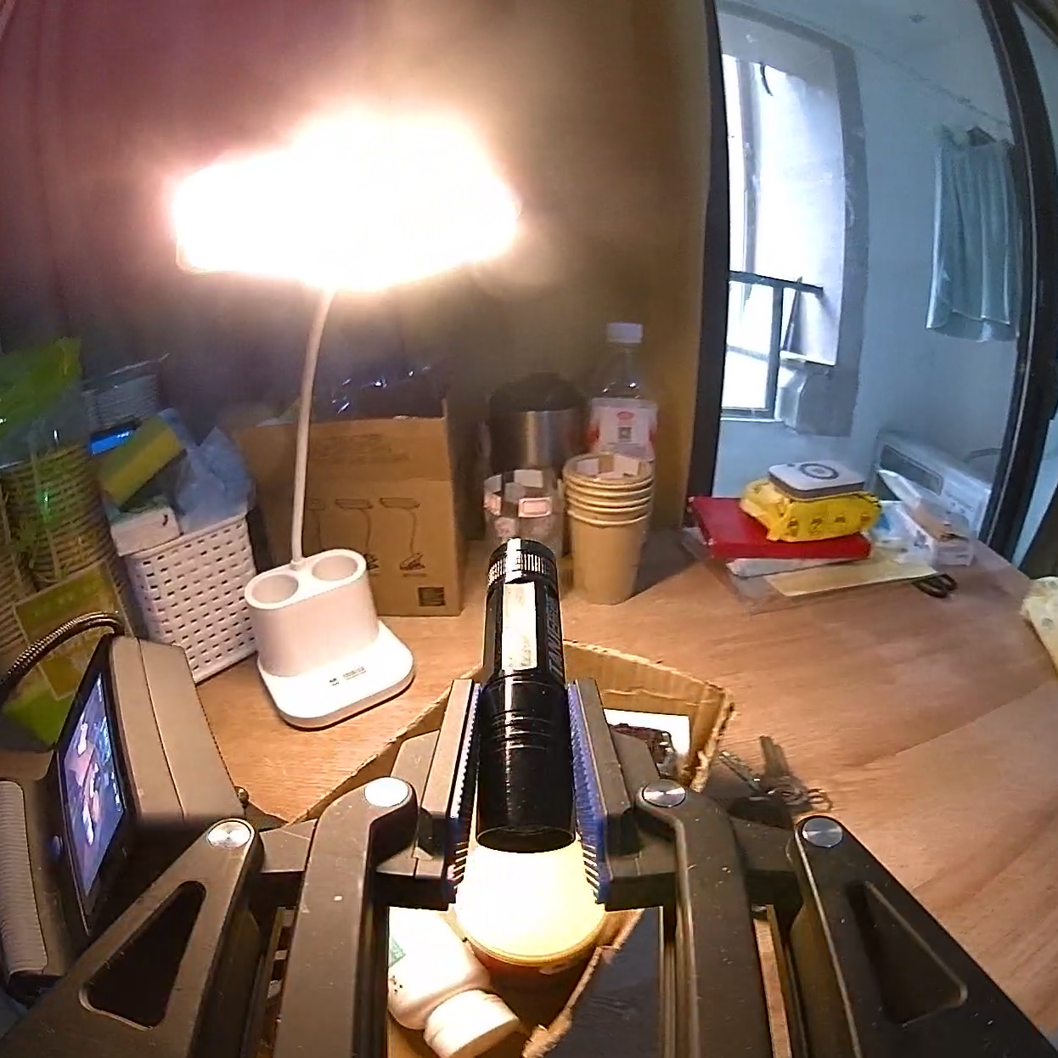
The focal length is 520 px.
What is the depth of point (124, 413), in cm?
40.3
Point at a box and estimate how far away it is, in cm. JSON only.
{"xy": [380, 476], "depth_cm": 36.5}
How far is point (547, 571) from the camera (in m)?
0.144
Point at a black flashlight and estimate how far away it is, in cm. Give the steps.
Pixel: (521, 722)
Edges: (479, 696), (566, 694)
Size in pixels = sqrt((566 - 479)^2 + (696 - 694)^2) = 87 px
Physical size ≈ 1.9 cm
Distance from the camera = focal length * physical size / size in pixels = 520 * 1.9 / 87 = 11.4 cm
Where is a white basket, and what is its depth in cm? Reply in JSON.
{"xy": [191, 580], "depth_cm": 30.9}
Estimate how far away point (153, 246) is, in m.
0.353
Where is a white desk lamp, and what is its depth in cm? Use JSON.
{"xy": [370, 200], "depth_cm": 17.2}
